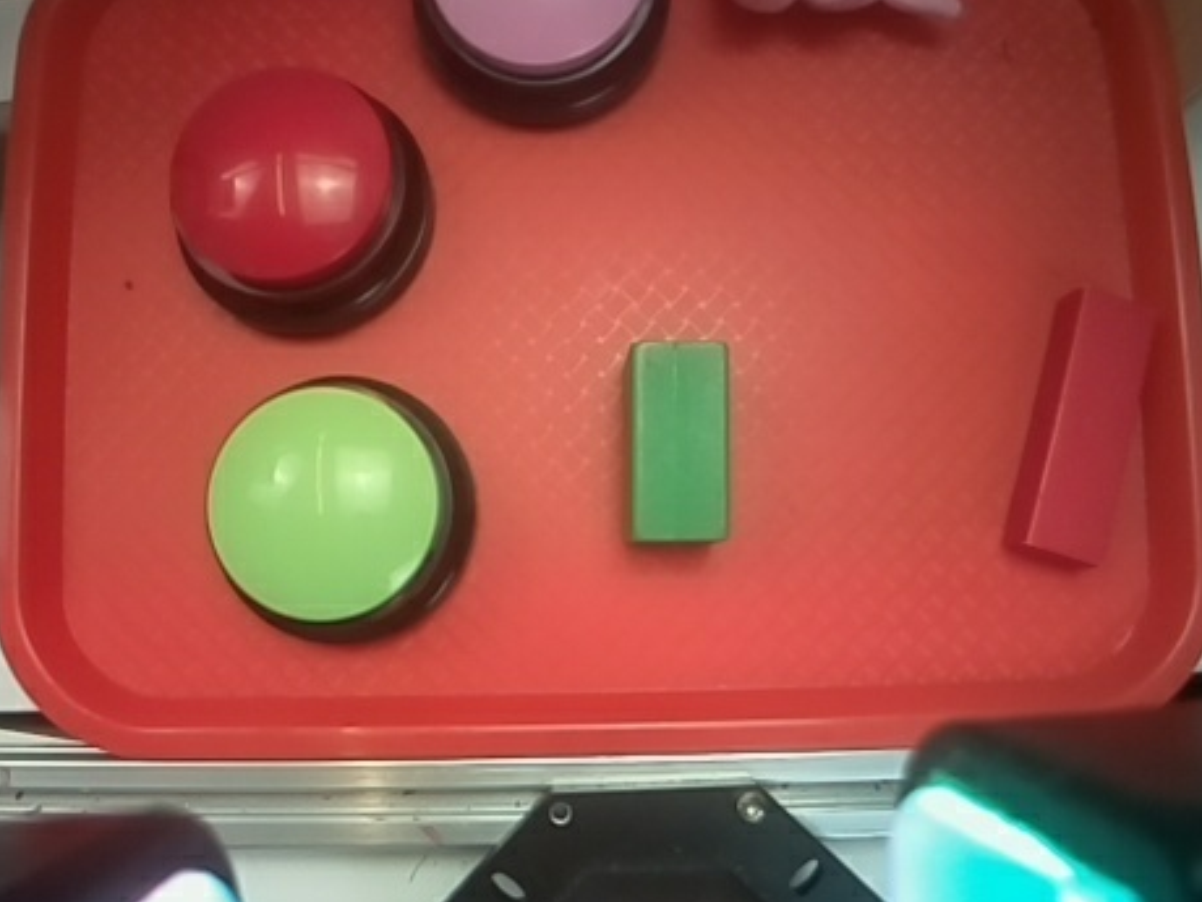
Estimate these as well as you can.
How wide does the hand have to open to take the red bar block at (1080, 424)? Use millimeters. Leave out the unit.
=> 35
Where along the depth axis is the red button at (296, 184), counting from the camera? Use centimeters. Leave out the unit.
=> 25.4
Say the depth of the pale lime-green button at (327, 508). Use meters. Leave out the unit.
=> 0.255
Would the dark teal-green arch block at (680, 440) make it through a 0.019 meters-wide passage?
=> No
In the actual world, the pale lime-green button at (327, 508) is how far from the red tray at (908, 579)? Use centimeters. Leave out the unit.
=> 18.9
